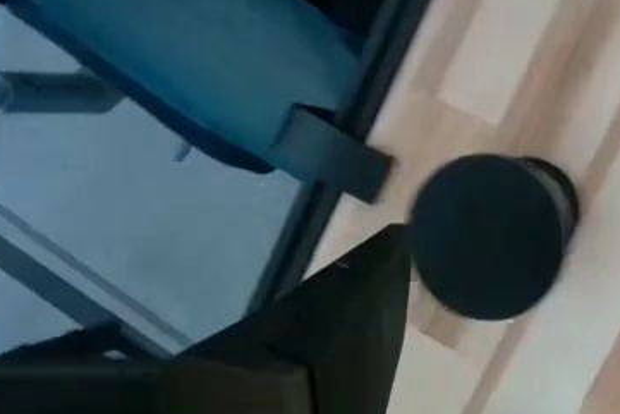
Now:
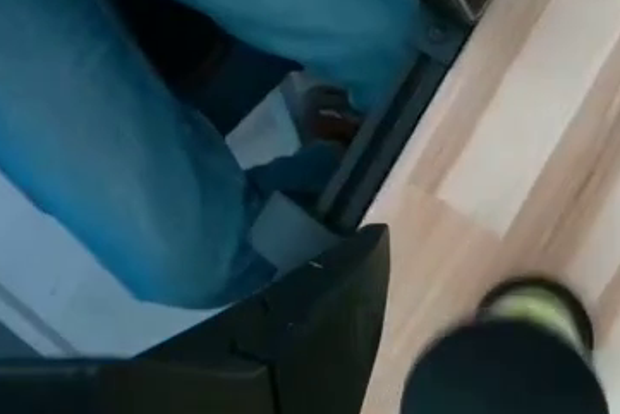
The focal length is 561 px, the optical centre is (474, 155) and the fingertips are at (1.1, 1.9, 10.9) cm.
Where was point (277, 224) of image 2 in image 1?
[302, 137]
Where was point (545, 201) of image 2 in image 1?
[532, 93]
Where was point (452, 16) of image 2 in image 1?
out of view
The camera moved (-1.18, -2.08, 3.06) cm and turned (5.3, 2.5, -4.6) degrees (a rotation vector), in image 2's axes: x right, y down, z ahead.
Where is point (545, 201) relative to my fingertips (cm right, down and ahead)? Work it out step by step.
Match in image 1: (532, 93)
Lens distortion: small
With the camera's turn undone = (532, 93) rotated by (-5.3, -2.5, 4.6) degrees = (510, 149)
Parallax in y = 149 - 201 = -52 px
Pixels from centre = 149 - 155 = -6 px
Depth = (focal length * move down - pixels from centre * move ahead) / parallax = (561 * (-2.08) - (-6) * 3.06) / (-52) = (-1166.88 - (-18.36)) / (-52) = -1148.52 / (-52) = 22.1 cm
Right of the camera = (x - centre x) * depth / focal length = (545 - 474) * 22.1 / 561 = 2.8 cm
Down from the camera = (y - centre y) * depth / focal length = (201 - 155) * 22.1 / 561 = 1.8 cm
Offset = (right, down, depth) - fingertips = (2.8, 1.8, 22.1) - (1.1, 1.9, 10.9) = (1.7, -0.1, 11.2) cm
Between the fingers? no
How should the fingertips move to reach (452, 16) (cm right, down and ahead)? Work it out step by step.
Match in image 1: out of view, so can't triangulate
Depth by eye ~ 21.6 cm
Right of the camera = (x - centre x) * depth / focal length = (452 - 474) * 21.6 / 561 = -0.8 cm
Down from the camera = (y - centre y) * depth / focal length = (16 - 155) * 21.6 / 561 = -5.4 cm
Offset = (right, down, depth) - fingertips = (-0.8, -5.4, 21.6) - (1.1, 1.9, 10.9) = (-1.9, -7.3, 10.7) cm
Between the fingers? no
